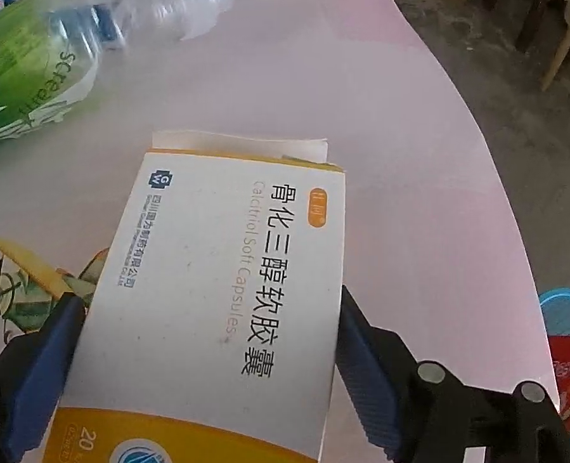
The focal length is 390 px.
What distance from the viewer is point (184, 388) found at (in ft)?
0.277

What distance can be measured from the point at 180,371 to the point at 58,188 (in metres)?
0.111

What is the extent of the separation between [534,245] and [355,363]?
2.672ft

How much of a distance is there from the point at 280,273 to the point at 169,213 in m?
0.035

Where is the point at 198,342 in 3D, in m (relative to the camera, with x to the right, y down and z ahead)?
(-0.020, 0.027, 0.091)

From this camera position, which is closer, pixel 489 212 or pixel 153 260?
pixel 153 260

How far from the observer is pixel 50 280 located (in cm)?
13.0

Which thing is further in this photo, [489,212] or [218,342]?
[489,212]

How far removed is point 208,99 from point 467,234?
0.137 meters

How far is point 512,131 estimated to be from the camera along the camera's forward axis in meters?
0.862

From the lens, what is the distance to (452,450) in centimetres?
5.7

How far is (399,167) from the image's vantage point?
0.559 ft

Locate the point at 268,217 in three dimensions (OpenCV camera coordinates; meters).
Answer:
(-0.005, -0.004, 0.110)

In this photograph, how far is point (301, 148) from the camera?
0.136 metres

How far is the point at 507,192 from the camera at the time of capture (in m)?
0.772

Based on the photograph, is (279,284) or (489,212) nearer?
(279,284)

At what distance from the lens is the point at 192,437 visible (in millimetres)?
78

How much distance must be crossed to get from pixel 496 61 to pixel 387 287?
46.72 inches

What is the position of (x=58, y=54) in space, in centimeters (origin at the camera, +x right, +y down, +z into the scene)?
(-8.4, -6.7, 11.8)

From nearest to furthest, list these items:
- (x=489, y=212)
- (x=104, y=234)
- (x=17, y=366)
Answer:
(x=17, y=366) → (x=104, y=234) → (x=489, y=212)

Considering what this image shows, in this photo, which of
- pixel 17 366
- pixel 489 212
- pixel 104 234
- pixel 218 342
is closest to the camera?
pixel 17 366

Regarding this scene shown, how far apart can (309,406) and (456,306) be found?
0.279 ft

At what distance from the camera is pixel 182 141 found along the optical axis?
12.2cm
